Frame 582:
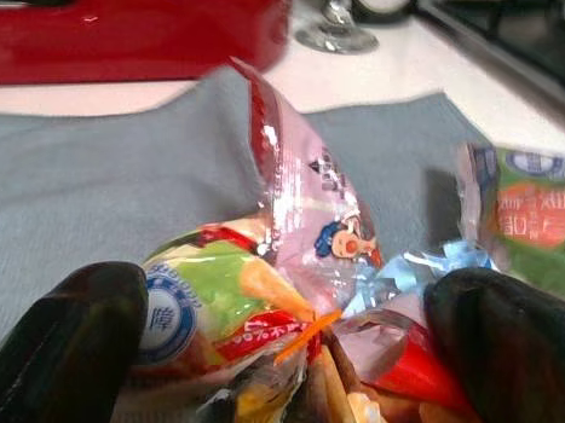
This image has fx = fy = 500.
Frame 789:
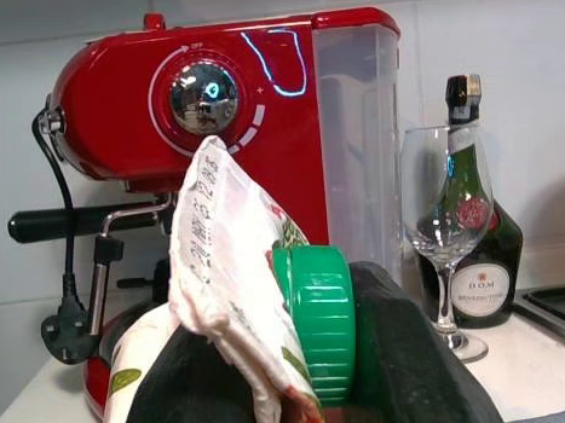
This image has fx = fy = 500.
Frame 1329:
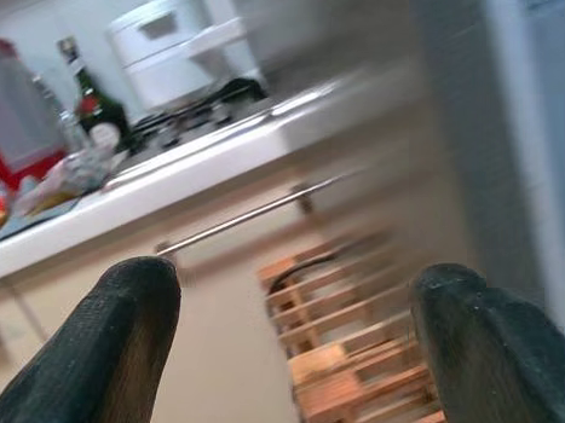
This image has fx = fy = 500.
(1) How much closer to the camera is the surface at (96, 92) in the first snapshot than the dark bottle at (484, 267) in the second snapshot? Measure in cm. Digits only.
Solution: 18.3
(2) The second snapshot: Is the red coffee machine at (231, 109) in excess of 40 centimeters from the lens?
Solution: No
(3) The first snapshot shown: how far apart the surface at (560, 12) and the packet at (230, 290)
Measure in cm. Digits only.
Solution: 38.3
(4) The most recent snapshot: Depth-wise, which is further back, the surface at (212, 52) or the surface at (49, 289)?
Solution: surface at (212, 52)
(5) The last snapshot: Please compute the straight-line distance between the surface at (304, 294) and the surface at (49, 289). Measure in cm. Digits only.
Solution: 32.3
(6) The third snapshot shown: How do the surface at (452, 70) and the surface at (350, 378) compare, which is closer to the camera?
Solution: surface at (452, 70)
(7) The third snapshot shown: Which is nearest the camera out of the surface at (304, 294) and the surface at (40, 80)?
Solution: surface at (304, 294)
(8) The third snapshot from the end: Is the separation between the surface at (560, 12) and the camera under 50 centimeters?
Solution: Yes
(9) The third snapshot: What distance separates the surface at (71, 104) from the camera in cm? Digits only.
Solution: 102.6
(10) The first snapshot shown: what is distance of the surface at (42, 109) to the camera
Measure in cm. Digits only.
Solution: 25.6
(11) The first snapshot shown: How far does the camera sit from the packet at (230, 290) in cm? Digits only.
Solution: 9.8
